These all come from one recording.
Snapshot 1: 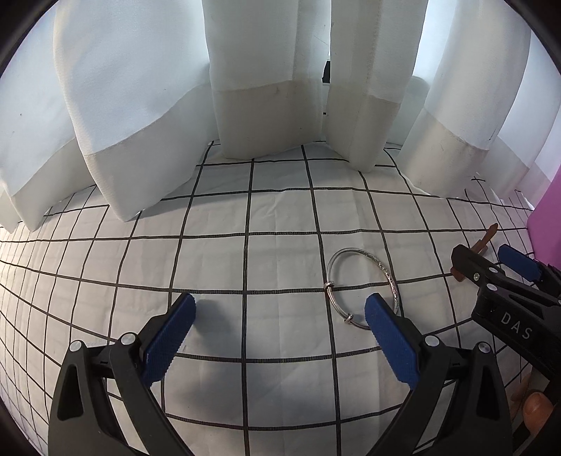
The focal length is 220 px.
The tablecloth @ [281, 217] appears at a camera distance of 147 mm.
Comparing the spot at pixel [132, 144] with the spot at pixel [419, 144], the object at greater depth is the spot at pixel [419, 144].
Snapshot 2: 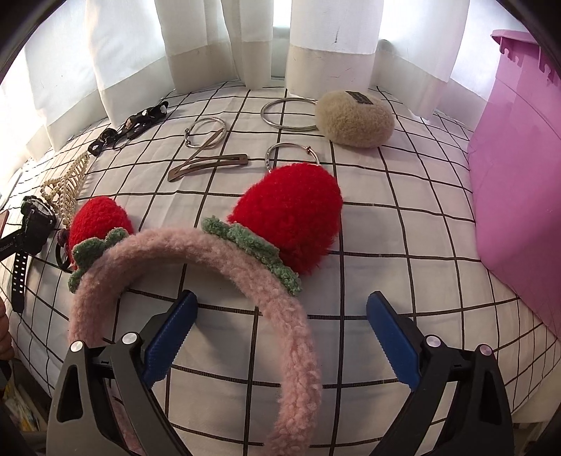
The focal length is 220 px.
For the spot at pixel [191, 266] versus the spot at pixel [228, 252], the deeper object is the spot at pixel [191, 266].
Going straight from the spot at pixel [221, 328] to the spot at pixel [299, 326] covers 47 mm.
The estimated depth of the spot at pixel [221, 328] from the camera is 107 mm.
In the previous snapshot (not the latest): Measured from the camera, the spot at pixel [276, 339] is 103 mm away.
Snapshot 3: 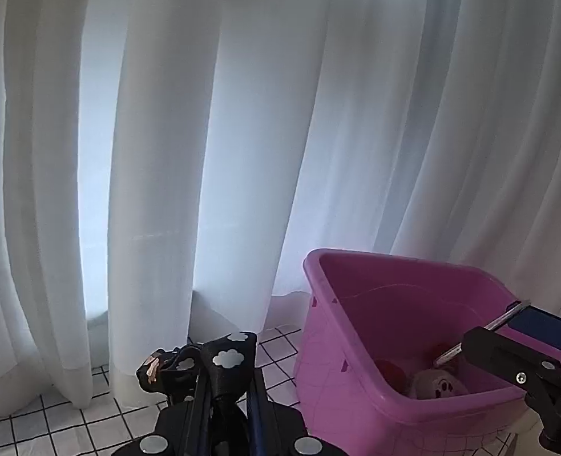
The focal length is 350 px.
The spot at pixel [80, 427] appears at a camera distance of 301 mm.
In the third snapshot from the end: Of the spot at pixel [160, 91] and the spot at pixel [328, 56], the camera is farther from the spot at pixel [328, 56].
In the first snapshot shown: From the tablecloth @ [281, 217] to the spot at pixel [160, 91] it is 121 mm.
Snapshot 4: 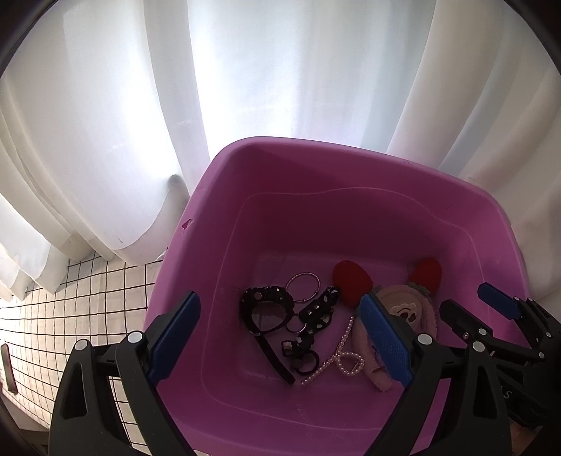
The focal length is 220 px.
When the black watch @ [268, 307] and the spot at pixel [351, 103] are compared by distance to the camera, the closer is the spot at pixel [351, 103].
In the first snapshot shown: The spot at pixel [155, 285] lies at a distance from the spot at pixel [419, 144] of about 227 mm.
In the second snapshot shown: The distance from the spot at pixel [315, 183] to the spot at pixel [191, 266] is 86 mm.
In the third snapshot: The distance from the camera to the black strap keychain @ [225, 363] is 107 mm.
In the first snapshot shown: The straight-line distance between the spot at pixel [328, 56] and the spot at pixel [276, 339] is 206 mm.
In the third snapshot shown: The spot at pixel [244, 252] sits 406 mm from the camera.
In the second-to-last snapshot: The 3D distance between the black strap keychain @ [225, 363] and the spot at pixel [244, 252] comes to 300 mm.
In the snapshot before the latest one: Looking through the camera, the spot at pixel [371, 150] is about 442 mm away.
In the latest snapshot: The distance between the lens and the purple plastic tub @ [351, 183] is 212 mm.
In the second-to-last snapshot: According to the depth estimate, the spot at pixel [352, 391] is 278 mm from the camera.
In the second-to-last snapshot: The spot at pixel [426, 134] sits 510 mm from the camera.
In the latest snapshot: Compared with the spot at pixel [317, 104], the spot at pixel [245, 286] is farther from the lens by 62 mm.
